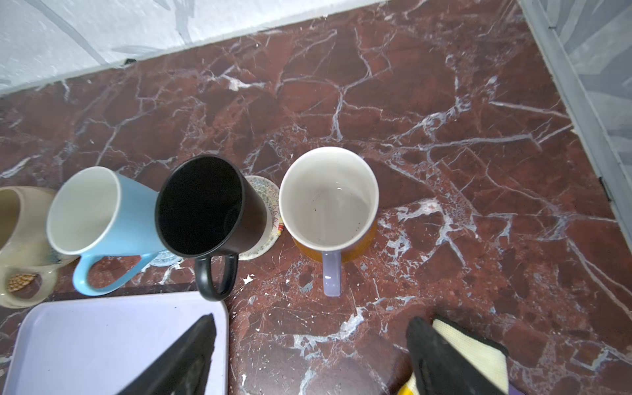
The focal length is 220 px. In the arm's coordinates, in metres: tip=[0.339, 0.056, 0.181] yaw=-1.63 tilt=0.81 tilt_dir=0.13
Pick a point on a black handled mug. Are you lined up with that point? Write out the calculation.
Black handled mug: at (204, 205)
Where the gripper would land if it went straight down: (335, 295)
Gap right in the picture ≈ -0.140 m
Gap up in the picture ≈ 0.092 m
Picture right, in the arm's axes = (cos(yaw), sin(yaw)) = (cos(-1.63), sin(-1.63)) = (-0.059, -0.998)
Picture up, in the arm's axes = (-sin(yaw), cos(yaw)) = (0.998, -0.059)
Move = gap right × picture right + gap up × picture up = -0.140 × (-0.059, -0.998) + 0.092 × (0.998, -0.059) = (0.100, 0.134) m
Target = tip + move = (0.339, 0.056) + (0.100, 0.134) = (0.439, 0.190) m
Length of the move = √(0.100² + 0.134²) = 0.167 m
Lined up (within 0.02 m)? 0.167 ≥ 0.02, so no
